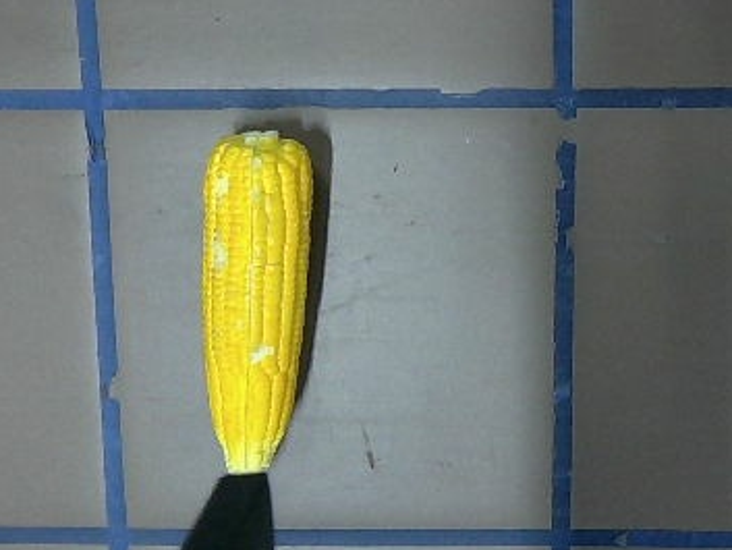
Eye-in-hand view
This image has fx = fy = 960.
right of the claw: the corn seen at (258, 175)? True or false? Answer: false
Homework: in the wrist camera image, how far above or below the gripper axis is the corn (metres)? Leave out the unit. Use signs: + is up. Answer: +0.012
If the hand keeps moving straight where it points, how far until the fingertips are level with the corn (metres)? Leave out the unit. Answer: 0.286
